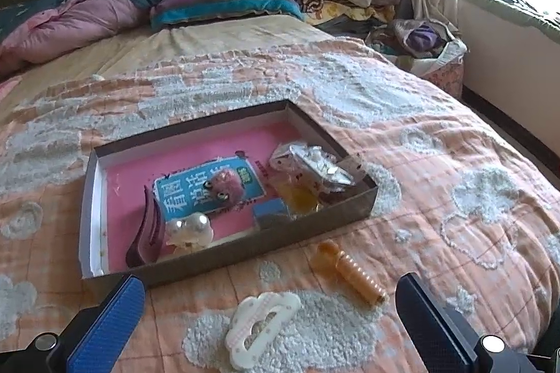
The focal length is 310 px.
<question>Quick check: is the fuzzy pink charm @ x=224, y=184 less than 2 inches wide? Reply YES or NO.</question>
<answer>YES</answer>
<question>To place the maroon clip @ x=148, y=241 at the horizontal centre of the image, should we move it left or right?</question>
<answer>right</answer>
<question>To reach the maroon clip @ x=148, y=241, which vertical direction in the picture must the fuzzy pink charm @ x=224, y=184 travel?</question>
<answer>down</answer>
